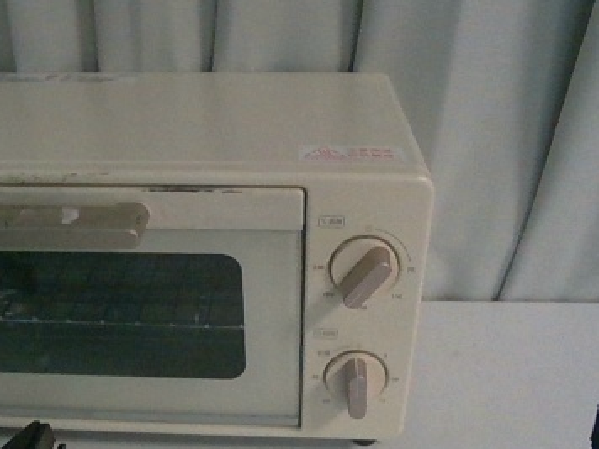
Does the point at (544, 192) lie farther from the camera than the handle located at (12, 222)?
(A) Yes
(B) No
A
